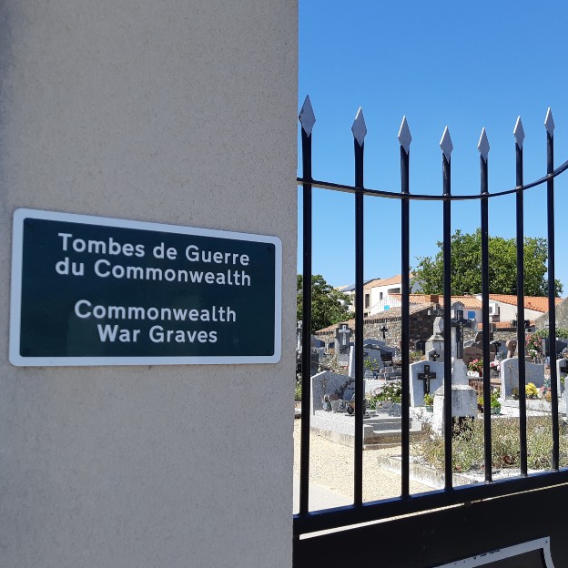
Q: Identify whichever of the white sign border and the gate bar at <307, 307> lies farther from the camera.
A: the gate bar
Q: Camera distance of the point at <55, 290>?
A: 201 cm
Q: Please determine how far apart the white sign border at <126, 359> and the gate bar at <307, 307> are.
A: 59 cm
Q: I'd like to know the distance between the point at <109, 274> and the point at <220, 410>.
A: 42 cm
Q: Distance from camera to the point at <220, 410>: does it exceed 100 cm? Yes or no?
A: yes
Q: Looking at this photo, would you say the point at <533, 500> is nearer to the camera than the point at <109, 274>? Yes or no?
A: no
